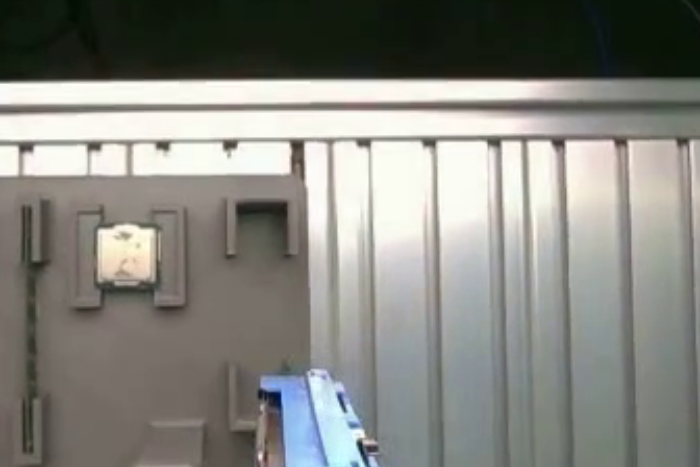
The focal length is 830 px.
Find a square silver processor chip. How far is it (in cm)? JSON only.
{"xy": [126, 247], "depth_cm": 46.0}
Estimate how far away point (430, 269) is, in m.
0.49
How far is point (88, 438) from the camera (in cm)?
46.7
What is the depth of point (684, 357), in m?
0.50
